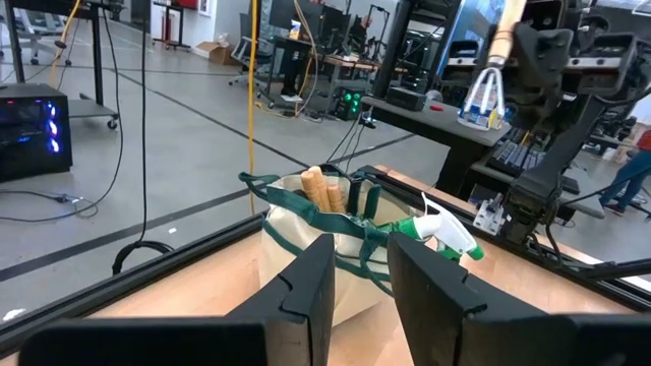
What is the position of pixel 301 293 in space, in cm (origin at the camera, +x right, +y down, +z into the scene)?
(-0.5, 2.1, 6.6)

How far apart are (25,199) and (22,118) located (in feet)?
1.50

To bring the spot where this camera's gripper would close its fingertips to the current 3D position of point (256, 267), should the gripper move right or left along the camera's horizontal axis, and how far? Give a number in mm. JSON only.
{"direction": "left", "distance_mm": 108}

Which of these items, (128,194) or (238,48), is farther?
(238,48)

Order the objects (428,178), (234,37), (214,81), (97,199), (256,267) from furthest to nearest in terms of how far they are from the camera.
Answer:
1. (234,37)
2. (214,81)
3. (428,178)
4. (97,199)
5. (256,267)

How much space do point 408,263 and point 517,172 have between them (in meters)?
1.02

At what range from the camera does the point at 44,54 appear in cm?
356.2

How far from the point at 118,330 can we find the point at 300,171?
2.60 metres

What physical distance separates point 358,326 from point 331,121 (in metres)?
4.38

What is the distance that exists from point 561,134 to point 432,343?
0.70 meters

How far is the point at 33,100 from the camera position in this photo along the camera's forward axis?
1790 millimetres

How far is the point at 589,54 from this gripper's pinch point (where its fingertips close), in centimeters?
37.5

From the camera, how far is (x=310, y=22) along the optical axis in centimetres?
384.6

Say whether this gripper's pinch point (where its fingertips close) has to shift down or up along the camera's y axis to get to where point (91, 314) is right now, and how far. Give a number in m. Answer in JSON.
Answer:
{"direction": "down", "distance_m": 0.110}

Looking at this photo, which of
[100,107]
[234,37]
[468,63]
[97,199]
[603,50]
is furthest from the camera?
[234,37]

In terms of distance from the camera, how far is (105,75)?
3598 mm

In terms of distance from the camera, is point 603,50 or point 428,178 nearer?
point 603,50

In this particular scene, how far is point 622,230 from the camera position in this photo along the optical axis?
3368 millimetres

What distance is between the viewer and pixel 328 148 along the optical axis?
3580 mm

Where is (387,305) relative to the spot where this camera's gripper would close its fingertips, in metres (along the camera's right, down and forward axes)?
(0.070, 0.144, 0.338)

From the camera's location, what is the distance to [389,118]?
1.11 metres

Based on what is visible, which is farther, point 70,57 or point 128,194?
point 70,57

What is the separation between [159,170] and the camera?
2312 mm

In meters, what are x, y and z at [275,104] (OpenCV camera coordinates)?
(-0.714, -1.101, 4.426)

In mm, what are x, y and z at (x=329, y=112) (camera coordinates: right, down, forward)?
(12, -1068, 4773)

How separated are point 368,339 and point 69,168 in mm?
2388

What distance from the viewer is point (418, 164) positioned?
12.100 feet
